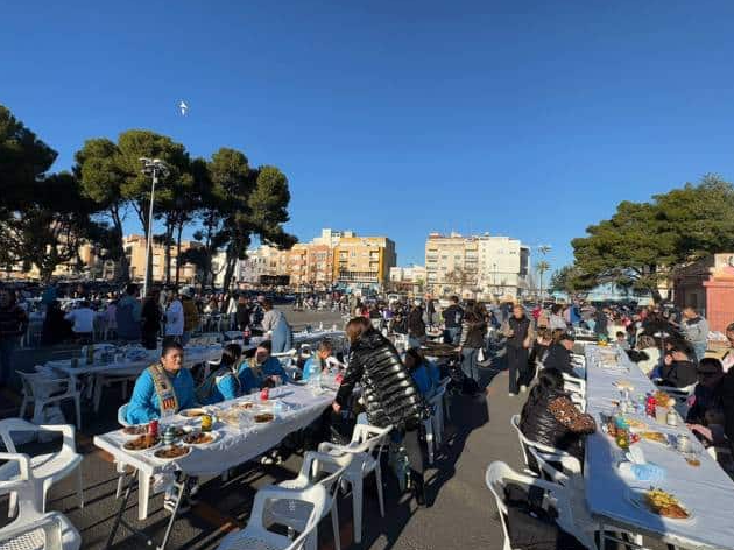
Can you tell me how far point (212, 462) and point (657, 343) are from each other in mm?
9279

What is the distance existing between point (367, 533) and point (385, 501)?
1.68 ft

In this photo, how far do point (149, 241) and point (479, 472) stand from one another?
2033cm

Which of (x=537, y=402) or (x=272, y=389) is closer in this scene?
(x=537, y=402)

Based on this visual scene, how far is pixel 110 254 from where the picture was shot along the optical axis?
32169mm

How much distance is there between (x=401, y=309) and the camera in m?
19.5

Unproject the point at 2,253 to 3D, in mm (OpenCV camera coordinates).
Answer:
(-29587, -1725, 33560)

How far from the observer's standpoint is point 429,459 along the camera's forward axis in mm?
4513

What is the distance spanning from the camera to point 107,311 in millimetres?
12365

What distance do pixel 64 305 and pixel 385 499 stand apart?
1727cm

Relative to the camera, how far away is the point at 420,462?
3.47 m

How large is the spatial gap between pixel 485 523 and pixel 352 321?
184 cm

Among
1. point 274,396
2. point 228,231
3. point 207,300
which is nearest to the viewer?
point 274,396

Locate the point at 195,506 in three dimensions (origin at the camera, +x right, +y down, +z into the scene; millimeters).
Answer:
(-1332, 1787, 3251)

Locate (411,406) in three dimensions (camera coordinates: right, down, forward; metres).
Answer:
(0.35, 1.04, 3.39)

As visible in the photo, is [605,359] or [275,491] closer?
[275,491]

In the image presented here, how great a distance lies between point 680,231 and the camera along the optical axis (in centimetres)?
3086

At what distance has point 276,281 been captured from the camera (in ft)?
231

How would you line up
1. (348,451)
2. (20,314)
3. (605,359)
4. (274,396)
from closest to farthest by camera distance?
(348,451) < (274,396) < (20,314) < (605,359)

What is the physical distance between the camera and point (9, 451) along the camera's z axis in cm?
289

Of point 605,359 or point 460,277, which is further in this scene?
point 460,277

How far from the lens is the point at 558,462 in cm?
316

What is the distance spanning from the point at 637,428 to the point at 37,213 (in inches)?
1199
